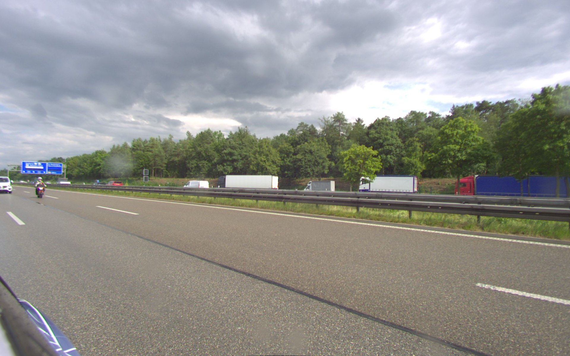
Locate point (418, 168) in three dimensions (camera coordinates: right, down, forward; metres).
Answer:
(28.53, -1.80, 61.50)

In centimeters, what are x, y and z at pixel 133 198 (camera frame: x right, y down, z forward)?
(-1305, 182, 2619)

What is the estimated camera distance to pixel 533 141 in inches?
1163

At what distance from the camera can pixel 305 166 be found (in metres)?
67.7

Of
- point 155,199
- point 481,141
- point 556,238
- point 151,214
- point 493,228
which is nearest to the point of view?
point 556,238

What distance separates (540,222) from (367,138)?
211ft

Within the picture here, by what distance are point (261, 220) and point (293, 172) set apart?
195 feet

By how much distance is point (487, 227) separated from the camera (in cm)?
833

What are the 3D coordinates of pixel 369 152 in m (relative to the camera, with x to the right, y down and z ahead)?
(12.91, -3.44, 43.23)

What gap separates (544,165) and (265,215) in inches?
1298

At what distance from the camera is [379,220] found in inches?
400

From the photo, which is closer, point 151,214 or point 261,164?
point 151,214

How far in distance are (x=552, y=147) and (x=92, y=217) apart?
35.0m

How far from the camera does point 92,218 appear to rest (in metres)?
11.8

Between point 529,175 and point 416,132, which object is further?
point 416,132

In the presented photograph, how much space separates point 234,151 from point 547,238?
2932 inches

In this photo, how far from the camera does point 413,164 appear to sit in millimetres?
61305

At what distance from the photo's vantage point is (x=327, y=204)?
12.2 meters

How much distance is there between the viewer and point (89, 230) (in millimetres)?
8897

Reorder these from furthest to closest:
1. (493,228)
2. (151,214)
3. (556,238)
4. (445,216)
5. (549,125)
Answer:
1. (549,125)
2. (151,214)
3. (445,216)
4. (493,228)
5. (556,238)

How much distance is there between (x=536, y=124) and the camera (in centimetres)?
2687

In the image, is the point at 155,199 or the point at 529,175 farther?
the point at 529,175

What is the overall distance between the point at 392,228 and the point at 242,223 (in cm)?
481
